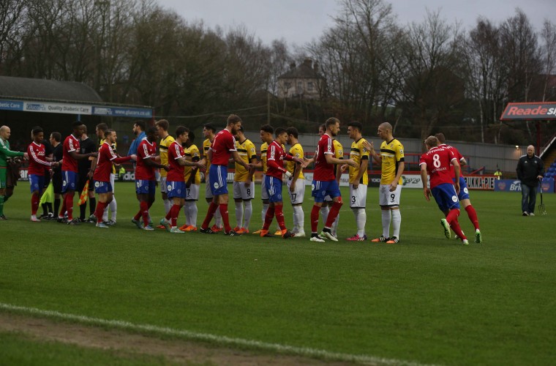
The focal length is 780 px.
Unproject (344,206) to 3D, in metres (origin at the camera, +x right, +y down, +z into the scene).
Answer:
(2.17, 0.75, 25.55)

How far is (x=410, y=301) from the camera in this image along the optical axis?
24.9 ft

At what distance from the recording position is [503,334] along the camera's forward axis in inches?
245

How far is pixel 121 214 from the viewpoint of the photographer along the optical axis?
20.4 meters

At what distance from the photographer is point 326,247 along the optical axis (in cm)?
1256

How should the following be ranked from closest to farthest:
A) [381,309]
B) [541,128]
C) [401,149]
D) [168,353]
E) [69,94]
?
[168,353] < [381,309] < [401,149] < [69,94] < [541,128]

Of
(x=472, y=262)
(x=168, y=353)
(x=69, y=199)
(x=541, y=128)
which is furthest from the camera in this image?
(x=541, y=128)

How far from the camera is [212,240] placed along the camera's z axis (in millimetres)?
13336

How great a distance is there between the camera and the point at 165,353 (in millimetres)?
5500

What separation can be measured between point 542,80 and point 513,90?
2839 millimetres

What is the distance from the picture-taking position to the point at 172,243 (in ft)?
41.4

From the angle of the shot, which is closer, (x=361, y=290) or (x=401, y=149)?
(x=361, y=290)

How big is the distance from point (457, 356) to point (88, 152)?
12.6 meters

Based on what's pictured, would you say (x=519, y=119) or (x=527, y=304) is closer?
(x=527, y=304)

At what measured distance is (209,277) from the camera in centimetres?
891

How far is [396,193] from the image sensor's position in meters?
13.8

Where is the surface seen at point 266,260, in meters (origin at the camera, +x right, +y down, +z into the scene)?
(-0.15, 1.04, 10.45)

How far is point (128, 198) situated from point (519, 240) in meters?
17.3

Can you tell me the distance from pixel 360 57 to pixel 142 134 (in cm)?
5288

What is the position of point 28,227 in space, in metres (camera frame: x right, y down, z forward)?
(-4.85, 0.86, 15.14)

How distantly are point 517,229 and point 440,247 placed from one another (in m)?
5.47

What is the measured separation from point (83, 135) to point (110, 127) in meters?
44.1

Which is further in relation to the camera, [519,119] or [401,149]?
[519,119]
